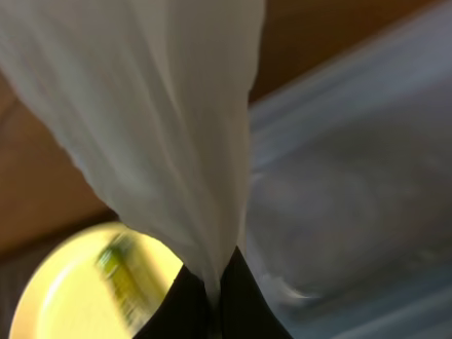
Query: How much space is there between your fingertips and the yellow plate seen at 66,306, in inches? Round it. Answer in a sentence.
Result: The distance separating the yellow plate seen at 66,306 from the fingertips is 10 inches.
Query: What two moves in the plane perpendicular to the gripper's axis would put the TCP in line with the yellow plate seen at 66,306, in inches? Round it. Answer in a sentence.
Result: It's 5 inches left and 6 inches down in the gripper's frame.
